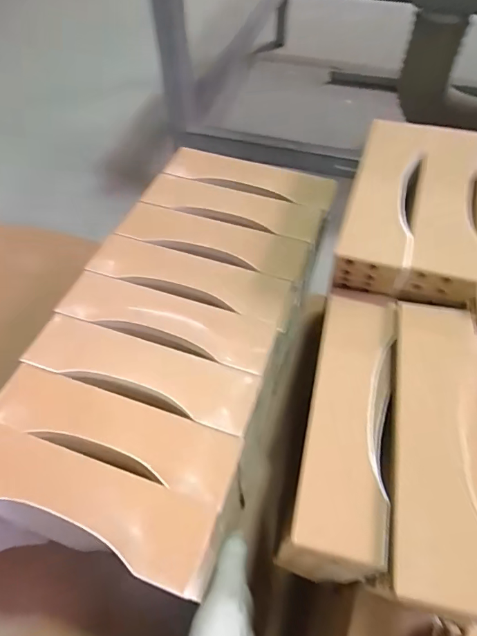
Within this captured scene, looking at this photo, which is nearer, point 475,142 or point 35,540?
point 475,142

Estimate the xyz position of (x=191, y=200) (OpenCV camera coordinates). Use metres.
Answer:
(-0.052, -0.130, 0.470)

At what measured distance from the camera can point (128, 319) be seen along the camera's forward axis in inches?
15.06

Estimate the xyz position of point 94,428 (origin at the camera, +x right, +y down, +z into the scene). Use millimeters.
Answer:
(-110, 85, 325)

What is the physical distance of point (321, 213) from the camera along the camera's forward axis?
1.488ft

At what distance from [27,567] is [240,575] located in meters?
0.263

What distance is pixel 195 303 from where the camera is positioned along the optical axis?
39.1 centimetres

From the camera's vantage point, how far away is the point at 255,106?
1.434 metres

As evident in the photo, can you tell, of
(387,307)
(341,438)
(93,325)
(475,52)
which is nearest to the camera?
(341,438)

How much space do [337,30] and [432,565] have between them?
156.7 cm

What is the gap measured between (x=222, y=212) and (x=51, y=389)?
0.248 metres

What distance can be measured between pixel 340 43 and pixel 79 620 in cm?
160.0

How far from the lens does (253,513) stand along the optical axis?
50.9cm

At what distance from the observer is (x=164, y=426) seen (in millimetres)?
324

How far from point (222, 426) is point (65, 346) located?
0.502 ft

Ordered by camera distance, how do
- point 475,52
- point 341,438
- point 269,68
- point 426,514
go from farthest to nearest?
point 475,52, point 269,68, point 341,438, point 426,514

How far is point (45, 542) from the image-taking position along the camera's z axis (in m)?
0.468

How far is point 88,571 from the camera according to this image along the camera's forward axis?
477 mm

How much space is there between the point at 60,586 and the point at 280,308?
15.50 inches

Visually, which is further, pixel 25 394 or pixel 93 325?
pixel 93 325

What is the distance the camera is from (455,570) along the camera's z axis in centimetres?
22.0

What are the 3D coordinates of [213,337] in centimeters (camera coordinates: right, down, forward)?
(-2.1, 1.7, 36.9)

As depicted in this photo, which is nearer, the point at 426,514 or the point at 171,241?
the point at 426,514
